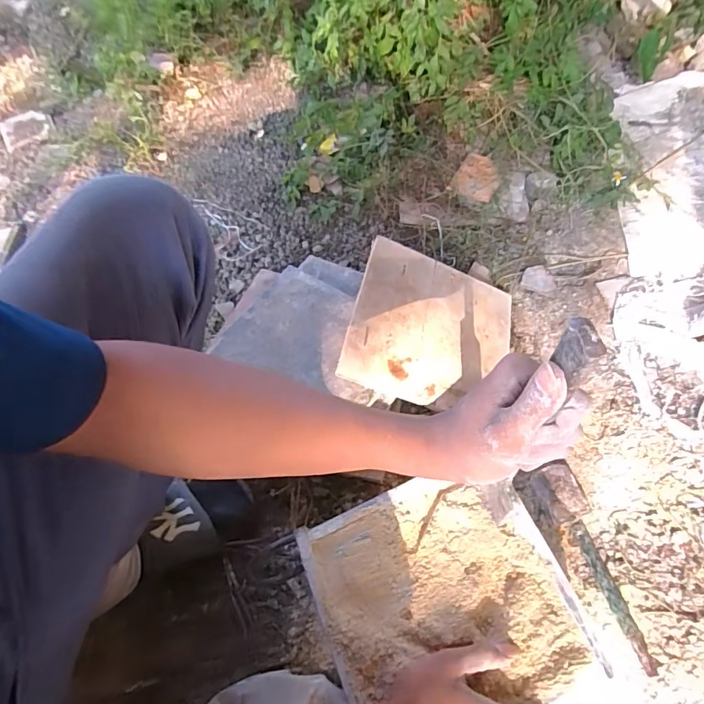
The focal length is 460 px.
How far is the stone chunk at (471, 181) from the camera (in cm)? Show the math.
Endpoints: (489, 156), (463, 198)
True size ≈ 9.7 cm
Apparent size = sqrt((489 - 463)^2 + (198 - 156)^2) = 49 px
Distance from the camera = focal length * true size / apparent size = 460 * 9.7 / 49 = 91.1 cm
